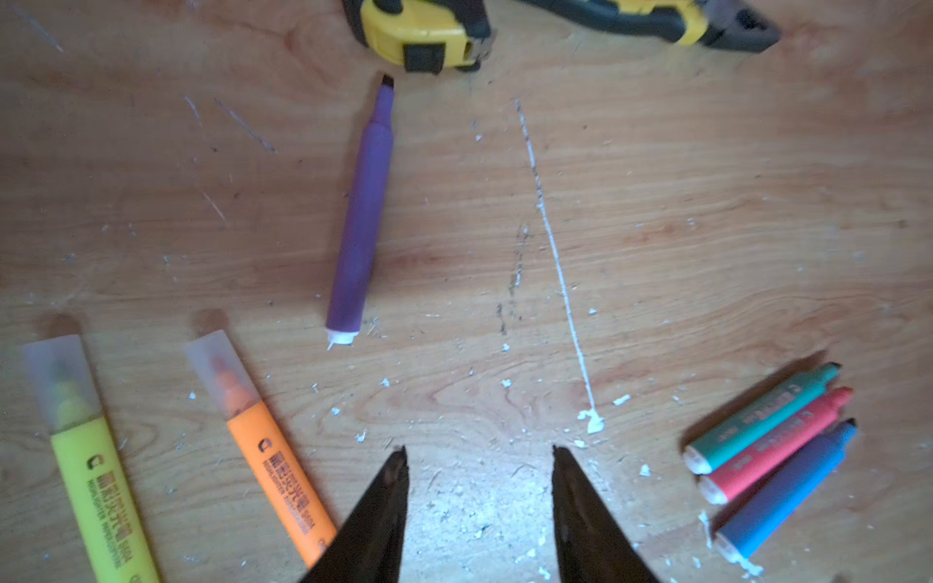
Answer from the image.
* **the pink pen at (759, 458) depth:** 20cm
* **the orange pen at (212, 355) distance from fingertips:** 13cm
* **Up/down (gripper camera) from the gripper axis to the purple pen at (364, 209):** up
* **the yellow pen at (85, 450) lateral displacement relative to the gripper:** left by 16cm
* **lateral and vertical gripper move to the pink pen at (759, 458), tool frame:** right by 17cm, down by 9cm
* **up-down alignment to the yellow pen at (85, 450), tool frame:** down by 3cm
